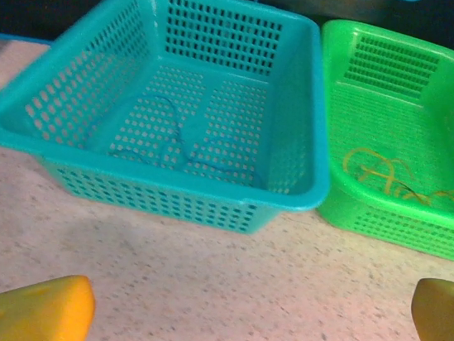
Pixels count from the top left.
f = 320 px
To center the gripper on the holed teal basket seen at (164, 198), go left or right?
left
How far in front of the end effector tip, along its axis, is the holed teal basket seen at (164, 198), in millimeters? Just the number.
170
